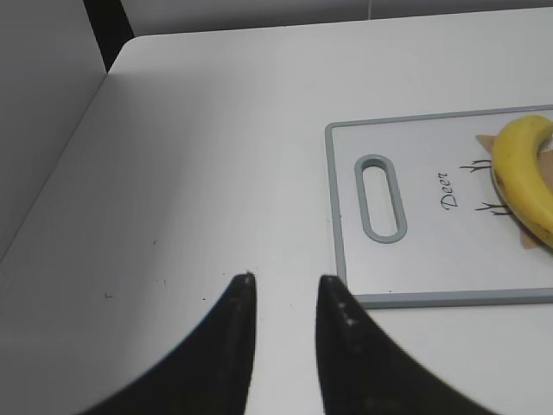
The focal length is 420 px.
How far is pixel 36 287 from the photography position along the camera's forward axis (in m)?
0.404

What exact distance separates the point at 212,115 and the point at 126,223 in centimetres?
17.6

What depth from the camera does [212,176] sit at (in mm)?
466

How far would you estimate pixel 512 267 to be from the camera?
1.164 ft

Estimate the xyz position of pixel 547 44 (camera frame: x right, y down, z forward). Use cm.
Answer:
(34.4, -18.8, 54.5)

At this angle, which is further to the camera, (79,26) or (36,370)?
(79,26)

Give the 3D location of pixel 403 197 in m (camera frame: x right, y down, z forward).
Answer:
(0.122, 0.005, 0.412)

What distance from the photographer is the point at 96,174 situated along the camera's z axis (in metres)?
0.490

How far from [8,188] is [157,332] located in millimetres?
225

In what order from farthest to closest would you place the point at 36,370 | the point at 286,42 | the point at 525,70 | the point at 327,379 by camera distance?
the point at 286,42, the point at 525,70, the point at 36,370, the point at 327,379

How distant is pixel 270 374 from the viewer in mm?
327

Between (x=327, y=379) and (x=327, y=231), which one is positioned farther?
(x=327, y=231)

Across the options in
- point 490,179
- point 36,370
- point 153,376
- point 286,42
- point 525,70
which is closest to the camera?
point 153,376

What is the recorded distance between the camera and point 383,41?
0.594 m

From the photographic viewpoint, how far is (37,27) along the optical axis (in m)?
0.481

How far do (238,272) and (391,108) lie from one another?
0.268 meters

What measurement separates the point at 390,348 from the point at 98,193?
44.7cm

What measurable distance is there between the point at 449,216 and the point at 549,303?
0.332 ft

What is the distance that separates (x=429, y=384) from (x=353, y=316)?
1.00 inches

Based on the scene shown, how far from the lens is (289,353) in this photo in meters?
0.335

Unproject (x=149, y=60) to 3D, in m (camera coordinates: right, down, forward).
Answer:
(-0.189, -0.195, 0.632)

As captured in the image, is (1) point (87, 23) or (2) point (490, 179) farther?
(1) point (87, 23)

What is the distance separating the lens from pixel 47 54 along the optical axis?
0.497 m
